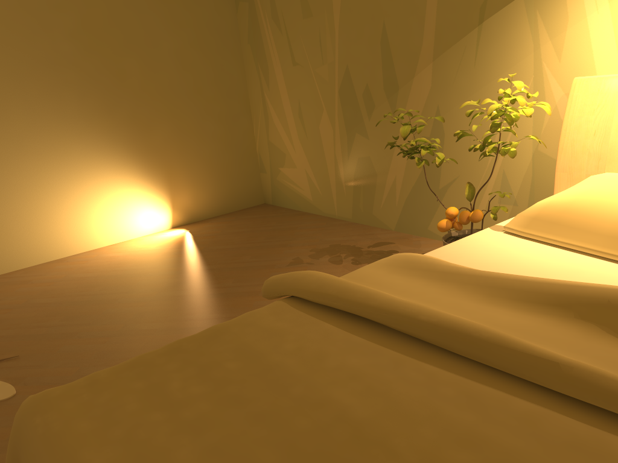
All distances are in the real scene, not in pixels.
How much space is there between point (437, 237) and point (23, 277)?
2.67m

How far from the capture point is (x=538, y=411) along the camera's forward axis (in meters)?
0.93

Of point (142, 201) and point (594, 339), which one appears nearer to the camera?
point (594, 339)

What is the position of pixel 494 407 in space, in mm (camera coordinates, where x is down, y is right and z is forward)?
(315, 332, 956)

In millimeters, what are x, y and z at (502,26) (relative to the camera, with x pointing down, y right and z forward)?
(-969, 915, 2532)

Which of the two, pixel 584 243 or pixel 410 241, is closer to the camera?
pixel 584 243

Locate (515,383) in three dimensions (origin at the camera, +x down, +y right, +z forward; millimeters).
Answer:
(291, 394, 1024)

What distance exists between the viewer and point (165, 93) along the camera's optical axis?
4099mm

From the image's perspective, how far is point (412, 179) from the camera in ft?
10.7

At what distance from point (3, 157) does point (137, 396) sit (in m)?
3.02

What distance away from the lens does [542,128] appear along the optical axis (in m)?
2.50

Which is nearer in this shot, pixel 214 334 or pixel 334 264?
pixel 214 334

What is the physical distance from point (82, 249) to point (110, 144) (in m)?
0.80

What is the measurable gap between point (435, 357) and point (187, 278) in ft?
7.13

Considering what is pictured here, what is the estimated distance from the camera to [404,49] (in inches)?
120

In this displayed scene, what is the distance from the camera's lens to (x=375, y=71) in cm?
327

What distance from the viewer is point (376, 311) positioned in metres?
1.27

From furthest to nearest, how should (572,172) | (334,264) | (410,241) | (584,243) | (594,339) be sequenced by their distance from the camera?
(410,241) > (334,264) > (572,172) > (584,243) > (594,339)

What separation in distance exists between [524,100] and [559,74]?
0.62 metres

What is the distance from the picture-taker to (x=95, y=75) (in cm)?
378

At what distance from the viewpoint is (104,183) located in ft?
12.9

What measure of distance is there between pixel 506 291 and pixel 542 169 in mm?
1420

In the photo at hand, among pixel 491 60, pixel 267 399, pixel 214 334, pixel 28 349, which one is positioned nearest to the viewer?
pixel 267 399
